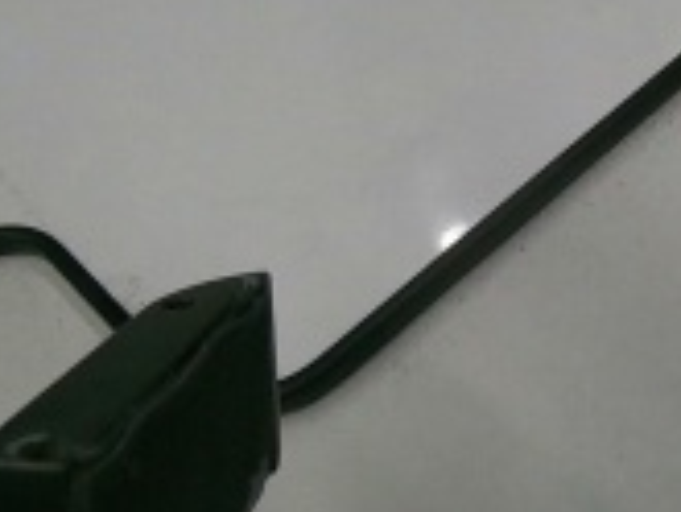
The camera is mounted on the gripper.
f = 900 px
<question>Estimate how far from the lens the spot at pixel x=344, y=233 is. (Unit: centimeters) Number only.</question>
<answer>16.9</answer>
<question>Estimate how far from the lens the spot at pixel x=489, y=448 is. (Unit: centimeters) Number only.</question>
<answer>13.6</answer>
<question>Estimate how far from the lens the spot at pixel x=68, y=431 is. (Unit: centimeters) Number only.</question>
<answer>7.0</answer>
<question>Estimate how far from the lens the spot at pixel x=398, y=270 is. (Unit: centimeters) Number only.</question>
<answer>16.0</answer>
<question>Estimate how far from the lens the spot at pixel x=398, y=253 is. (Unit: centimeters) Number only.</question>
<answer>16.2</answer>
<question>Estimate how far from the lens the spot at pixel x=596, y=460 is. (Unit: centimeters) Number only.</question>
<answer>12.9</answer>
